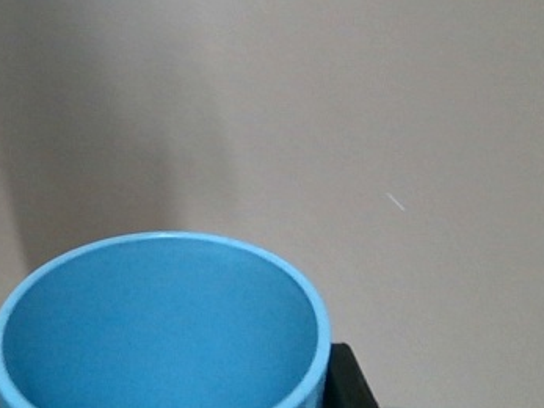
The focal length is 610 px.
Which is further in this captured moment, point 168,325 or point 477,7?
point 477,7

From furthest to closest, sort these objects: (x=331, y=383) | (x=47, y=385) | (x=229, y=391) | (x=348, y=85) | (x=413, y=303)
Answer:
(x=413, y=303)
(x=348, y=85)
(x=229, y=391)
(x=47, y=385)
(x=331, y=383)

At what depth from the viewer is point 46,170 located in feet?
0.815

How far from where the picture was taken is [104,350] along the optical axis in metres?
0.178

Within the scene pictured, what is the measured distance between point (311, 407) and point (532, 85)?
20.6 centimetres

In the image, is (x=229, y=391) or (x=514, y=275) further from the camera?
(x=514, y=275)

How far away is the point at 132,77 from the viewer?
0.822 ft

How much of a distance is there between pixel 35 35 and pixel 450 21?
18.0cm

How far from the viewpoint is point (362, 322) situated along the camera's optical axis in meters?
0.285

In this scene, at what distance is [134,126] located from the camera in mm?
253

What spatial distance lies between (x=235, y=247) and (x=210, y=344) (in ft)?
0.107

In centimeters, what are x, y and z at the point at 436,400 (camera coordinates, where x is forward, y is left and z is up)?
(29.9, -7.5, -9.1)

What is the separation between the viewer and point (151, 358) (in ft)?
0.606

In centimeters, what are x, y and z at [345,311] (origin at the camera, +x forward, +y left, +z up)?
(28.1, -3.2, -4.8)

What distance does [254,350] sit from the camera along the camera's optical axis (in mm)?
180

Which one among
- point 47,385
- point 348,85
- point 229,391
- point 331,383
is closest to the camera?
point 331,383

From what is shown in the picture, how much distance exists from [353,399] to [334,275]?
0.470 feet

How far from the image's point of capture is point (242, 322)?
180mm

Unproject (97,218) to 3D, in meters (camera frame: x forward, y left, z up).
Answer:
(0.254, 0.074, -0.006)

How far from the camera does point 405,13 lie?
26.7cm

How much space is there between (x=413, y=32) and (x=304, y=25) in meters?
0.048

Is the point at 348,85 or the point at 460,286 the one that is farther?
the point at 460,286

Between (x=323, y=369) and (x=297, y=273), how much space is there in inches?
1.30
